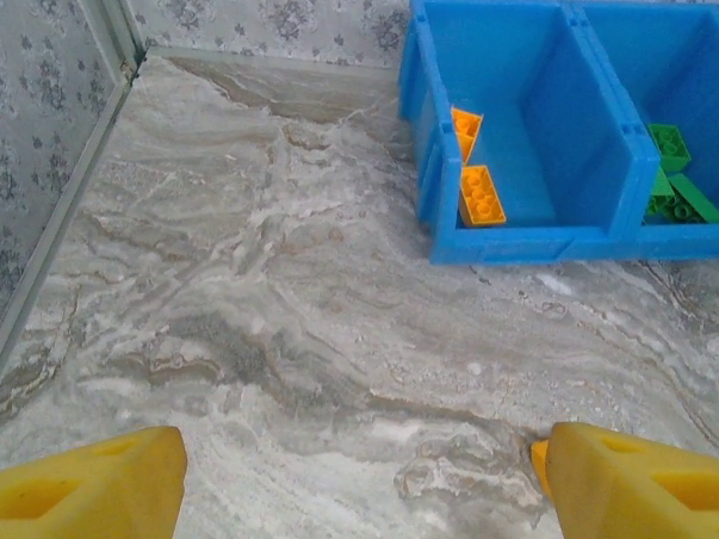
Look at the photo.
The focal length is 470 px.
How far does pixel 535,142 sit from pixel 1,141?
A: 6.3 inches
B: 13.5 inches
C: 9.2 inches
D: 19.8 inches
D
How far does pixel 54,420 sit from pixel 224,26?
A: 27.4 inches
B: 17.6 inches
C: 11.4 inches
B
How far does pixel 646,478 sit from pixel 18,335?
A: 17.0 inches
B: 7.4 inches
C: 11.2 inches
A
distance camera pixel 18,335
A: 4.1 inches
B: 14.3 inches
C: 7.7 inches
B
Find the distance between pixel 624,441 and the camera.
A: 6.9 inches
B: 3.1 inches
B
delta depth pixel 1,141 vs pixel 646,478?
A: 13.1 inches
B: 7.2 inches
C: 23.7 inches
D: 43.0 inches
A
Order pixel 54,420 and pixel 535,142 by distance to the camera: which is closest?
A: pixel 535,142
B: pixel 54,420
B
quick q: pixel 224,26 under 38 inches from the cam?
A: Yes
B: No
A
